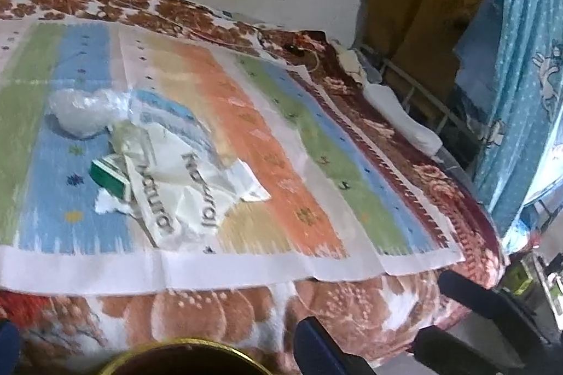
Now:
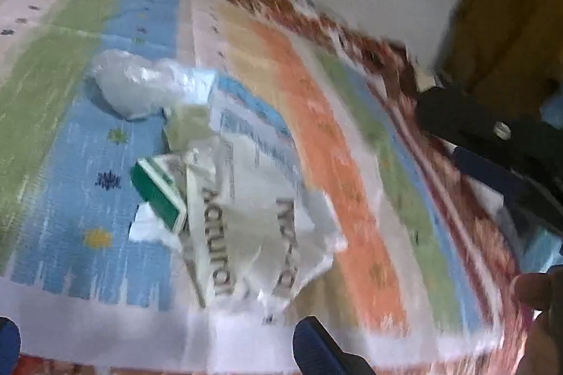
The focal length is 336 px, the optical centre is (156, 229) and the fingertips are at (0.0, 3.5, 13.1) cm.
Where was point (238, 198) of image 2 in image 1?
[158, 163]
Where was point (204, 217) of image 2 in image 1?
[142, 184]
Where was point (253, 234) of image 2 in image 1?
[174, 184]
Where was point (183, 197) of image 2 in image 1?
[126, 175]
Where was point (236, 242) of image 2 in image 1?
[165, 194]
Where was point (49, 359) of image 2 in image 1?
[52, 296]
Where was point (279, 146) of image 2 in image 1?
[187, 128]
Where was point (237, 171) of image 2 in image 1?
[154, 146]
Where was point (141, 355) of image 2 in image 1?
[117, 284]
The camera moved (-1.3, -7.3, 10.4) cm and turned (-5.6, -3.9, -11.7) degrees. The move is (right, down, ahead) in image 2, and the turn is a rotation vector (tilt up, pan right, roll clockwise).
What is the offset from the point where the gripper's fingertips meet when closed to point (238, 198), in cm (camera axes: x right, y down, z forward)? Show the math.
Match in image 1: (158, 163)
Lens distortion: small
Corrected for the turn = (158, 163) rotated by (5.6, 3.9, 11.7) degrees = (198, 132)
Parallax in y = 132 - 198 = -66 px
Pixels from centre = 132 - 229 = -97 px
Depth = (focal length × move down - pixels from centre × move ahead) / parallax = (336 × (-7.3) - (-97) × 10.4) / (-66) = (-2452.8 - (-1008.8)) / (-66) = -1444 / (-66) = 21.9 cm
Right of the camera = (x - centre x) × depth / focal length = (238 - 156) × 21.9 / 336 = 5.3 cm
Down from the camera = (y - centre y) × depth / focal length = (198 - 229) × 21.9 / 336 = -2.0 cm
From the fingertips = (right, down, depth) - fingertips = (5.3, -2.0, 21.9) - (0.0, 3.5, 13.1) = (5.3, -5.5, 8.8) cm
Between the fingers? no
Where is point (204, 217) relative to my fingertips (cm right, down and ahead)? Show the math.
Match in image 1: (142, 184)
Lens distortion: small
Corrected for the turn = (142, 184) rotated by (5.6, 3.9, 11.7) degrees = (178, 151)
Parallax in y = 151 - 217 = -66 px
Pixels from centre = 151 - 229 = -78 px
Depth = (focal length × move down - pixels from centre × move ahead) / parallax = (336 × (-7.3) - (-78) × 10.4) / (-66) = (-2452.8 - (-811.2)) / (-66) = -1641.6 / (-66) = 24.9 cm
Right of the camera = (x - centre x) × depth / focal length = (204 - 156) × 24.9 / 336 = 3.6 cm
Down from the camera = (y - centre y) × depth / focal length = (217 - 229) × 24.9 / 336 = -0.9 cm
From the fingertips = (right, down, depth) - fingertips = (3.6, -0.9, 24.9) - (0.0, 3.5, 13.1) = (3.6, -4.4, 11.8) cm
Between the fingers? no
